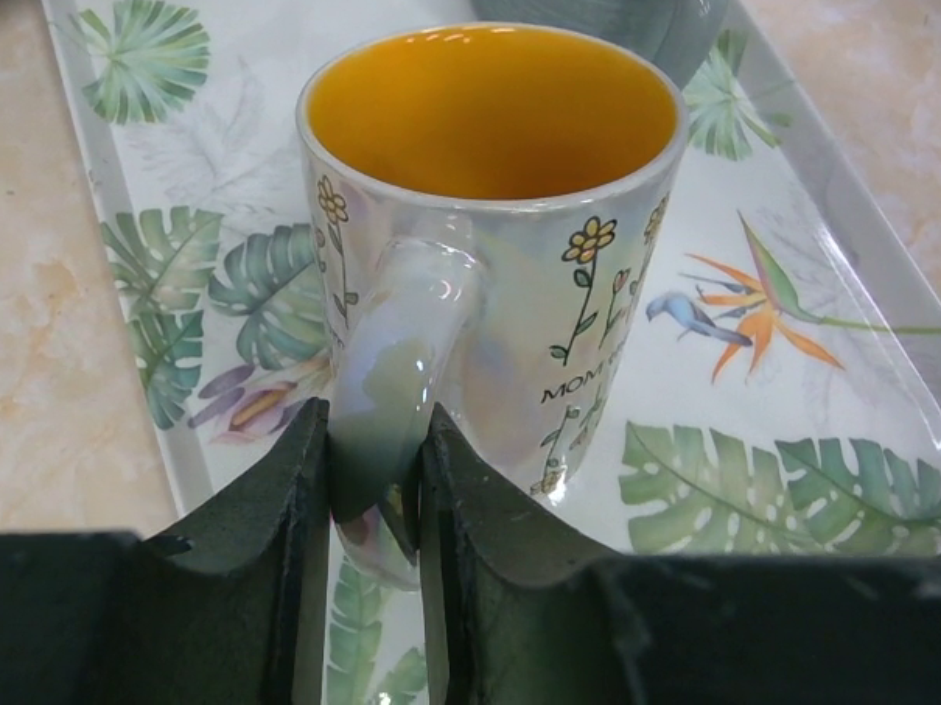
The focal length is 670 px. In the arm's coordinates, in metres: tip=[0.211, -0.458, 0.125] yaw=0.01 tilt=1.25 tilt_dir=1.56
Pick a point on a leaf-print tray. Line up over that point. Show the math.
Leaf-print tray: pixel (806, 433)
Going straight down, the gripper lands at: (374, 419)
Offset right in the picture ~ 0.178 m
Offset up in the picture ~ 0.023 m (as if seen from straight overhead; perspective puts the point's pixel below the landing spot)
Picture right, in the arm's axes = (cos(yaw), sin(yaw)) = (cos(0.01), sin(0.01)) = (1.000, 0.010)
Picture up, in the arm's axes = (-sin(yaw), cos(yaw)) = (-0.010, 1.000)
Move = offset right * picture right + offset up * picture up = 0.178 * (1.000, 0.010) + 0.023 * (-0.010, 1.000) = (0.178, 0.025) m
New position = tip + move = (0.211, -0.458) + (0.178, 0.025) = (0.389, -0.433) m
Length of the move = sqrt(0.178**2 + 0.025**2) = 0.180 m
Already lined up (within 0.02 m)? 0.180 >= 0.02, so no
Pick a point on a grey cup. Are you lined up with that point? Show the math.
Grey cup: pixel (646, 3)
Going straight down, the gripper lands at: (374, 419)
Offset right in the picture ~ 0.110 m
Offset up in the picture ~ 0.179 m
Picture right, in the arm's axes = (cos(yaw), sin(yaw)) = (cos(0.01), sin(0.01)) = (1.000, 0.010)
Picture up, in the arm's axes = (-sin(yaw), cos(yaw)) = (-0.010, 1.000)
Move = offset right * picture right + offset up * picture up = 0.110 * (1.000, 0.010) + 0.179 * (-0.010, 1.000) = (0.108, 0.180) m
New position = tip + move = (0.211, -0.458) + (0.108, 0.180) = (0.319, -0.278) m
Length of the move = sqrt(0.108**2 + 0.180**2) = 0.210 m
Lined up (within 0.02 m)? 0.210 >= 0.02, so no
